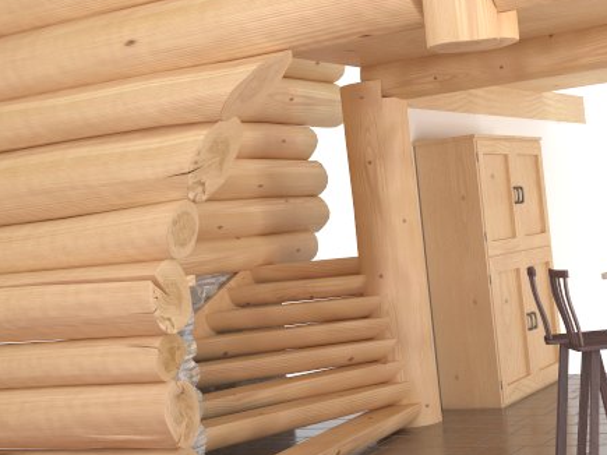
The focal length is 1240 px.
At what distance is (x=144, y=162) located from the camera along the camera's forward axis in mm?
7552

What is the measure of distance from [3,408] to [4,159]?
1.63 meters

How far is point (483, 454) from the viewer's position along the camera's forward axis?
881cm

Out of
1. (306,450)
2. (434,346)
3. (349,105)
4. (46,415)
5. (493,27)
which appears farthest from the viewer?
(434,346)

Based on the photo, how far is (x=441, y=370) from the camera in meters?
11.1

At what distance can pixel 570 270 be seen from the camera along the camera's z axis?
14.8 m

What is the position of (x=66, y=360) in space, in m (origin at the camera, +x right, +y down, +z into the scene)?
(-1.51, 0.85, 7.83)

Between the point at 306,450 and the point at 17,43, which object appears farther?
the point at 306,450

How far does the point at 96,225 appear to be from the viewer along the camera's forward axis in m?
7.79

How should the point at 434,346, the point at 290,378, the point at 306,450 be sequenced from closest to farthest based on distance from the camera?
1. the point at 306,450
2. the point at 290,378
3. the point at 434,346

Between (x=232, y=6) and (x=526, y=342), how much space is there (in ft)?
18.3

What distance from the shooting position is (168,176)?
7484 millimetres

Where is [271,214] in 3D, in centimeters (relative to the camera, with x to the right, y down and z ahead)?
(-29, -12, 1114)

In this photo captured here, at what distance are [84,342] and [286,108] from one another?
4.29 meters

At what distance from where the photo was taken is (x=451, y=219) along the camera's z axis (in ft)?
36.0

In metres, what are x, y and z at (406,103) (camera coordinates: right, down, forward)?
(0.88, -1.05, 10.57)

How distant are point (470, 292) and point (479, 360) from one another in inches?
23.9

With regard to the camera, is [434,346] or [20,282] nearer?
[20,282]

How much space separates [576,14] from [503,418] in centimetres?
343

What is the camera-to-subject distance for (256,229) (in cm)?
1096

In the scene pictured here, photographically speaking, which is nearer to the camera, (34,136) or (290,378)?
(34,136)

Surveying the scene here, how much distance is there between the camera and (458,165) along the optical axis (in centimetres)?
1092

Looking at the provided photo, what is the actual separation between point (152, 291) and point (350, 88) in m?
3.57
